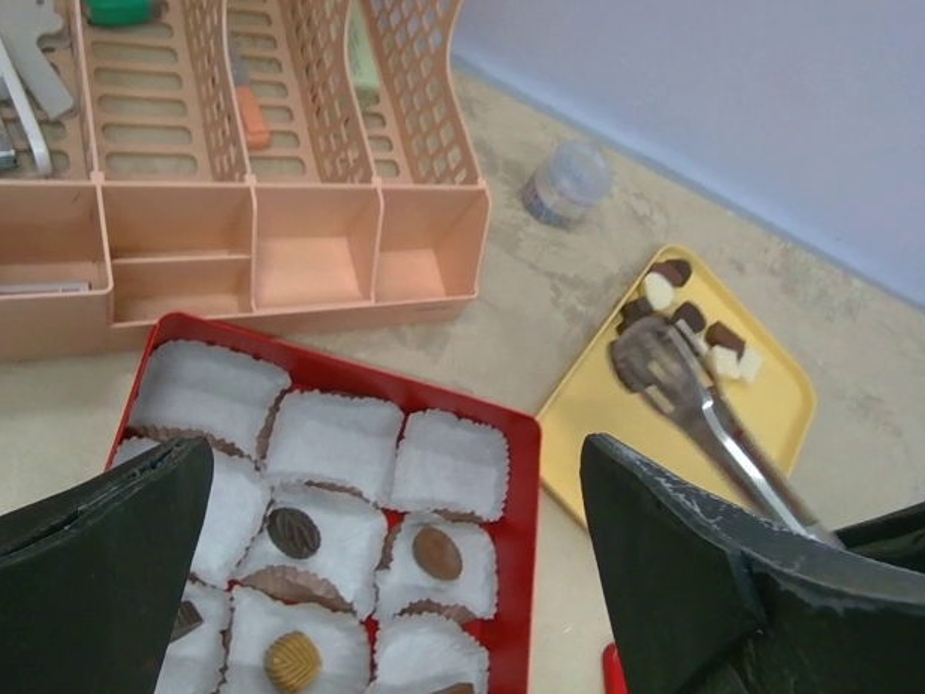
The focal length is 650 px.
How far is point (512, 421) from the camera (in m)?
0.43
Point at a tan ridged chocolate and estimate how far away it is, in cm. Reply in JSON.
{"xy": [292, 660], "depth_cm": 35.0}
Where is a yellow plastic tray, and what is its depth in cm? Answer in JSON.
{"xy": [591, 406], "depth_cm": 52.4}
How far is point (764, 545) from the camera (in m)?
0.08
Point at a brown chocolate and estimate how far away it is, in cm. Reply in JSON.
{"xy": [292, 528], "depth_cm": 38.1}
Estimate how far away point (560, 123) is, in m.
0.64
